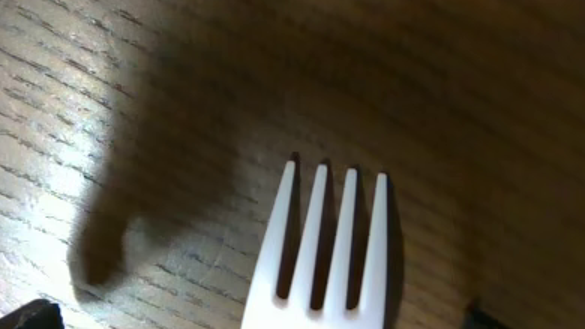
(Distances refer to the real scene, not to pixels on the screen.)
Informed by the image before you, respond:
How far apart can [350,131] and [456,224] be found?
0.026 m

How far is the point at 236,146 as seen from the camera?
0.083 metres

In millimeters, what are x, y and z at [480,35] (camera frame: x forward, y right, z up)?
(74, 27, 19)

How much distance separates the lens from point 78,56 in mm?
77

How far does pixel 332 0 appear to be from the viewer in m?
0.072

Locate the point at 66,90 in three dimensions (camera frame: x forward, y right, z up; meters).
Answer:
(0.079, -0.038, 0.012)

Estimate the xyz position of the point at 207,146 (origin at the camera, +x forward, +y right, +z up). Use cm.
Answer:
(8.3, -1.5, 0.3)

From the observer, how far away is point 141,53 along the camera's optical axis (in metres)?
0.076

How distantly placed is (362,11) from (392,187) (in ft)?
0.098

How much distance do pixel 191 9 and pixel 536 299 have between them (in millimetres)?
81

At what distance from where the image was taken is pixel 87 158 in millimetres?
85

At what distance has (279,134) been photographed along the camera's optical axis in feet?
0.267

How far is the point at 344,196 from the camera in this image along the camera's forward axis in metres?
0.084

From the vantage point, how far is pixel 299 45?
0.075 metres

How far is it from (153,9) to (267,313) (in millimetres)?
54

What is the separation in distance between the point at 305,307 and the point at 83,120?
0.164 feet

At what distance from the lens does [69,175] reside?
0.086m

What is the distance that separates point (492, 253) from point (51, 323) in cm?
8.2
